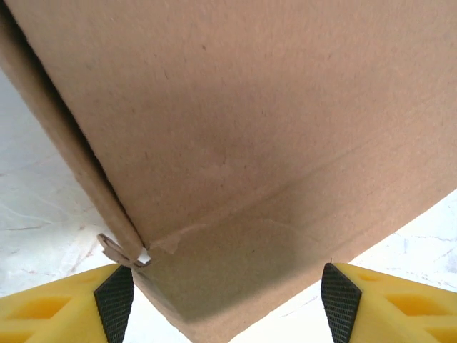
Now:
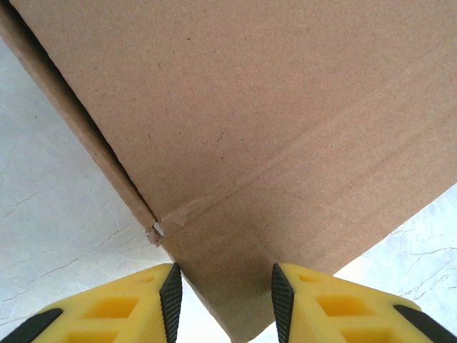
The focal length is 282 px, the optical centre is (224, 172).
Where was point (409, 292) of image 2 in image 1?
hidden
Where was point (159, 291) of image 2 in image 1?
on the gripper
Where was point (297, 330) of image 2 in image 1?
on the gripper
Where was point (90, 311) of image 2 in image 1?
on the gripper
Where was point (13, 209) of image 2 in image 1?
out of view
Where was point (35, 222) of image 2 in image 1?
out of view
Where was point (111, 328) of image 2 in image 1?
on the gripper
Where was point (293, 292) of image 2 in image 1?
on the gripper
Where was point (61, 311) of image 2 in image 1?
on the gripper
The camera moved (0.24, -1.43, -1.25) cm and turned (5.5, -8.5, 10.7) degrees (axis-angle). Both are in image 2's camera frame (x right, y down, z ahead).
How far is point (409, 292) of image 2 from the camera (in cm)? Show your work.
Match in image 1: hidden, so can't triangulate
Depth by eye ≈ 16.1 cm
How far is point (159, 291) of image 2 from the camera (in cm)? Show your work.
Match in image 1: it moves with the camera, so can't triangulate
Depth by eye ≈ 6.9 cm
